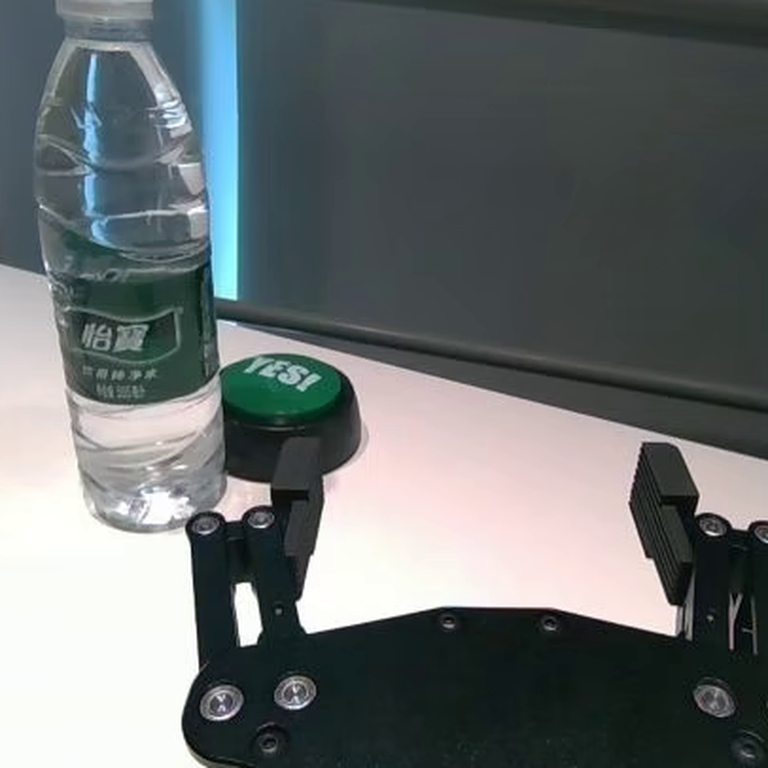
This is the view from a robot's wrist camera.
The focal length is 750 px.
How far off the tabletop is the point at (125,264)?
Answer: 13 centimeters.
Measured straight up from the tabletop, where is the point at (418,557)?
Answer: 0 centimeters.
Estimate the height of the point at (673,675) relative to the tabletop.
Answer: 15 centimeters.
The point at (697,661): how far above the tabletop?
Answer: 15 centimeters.
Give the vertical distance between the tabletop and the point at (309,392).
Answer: 4 centimeters.
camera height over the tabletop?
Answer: 23 centimeters.
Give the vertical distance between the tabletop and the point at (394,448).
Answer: 0 centimeters.
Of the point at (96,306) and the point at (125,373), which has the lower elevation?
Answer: The point at (125,373).
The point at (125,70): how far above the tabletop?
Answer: 19 centimeters.
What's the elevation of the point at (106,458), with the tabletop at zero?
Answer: 4 centimeters.
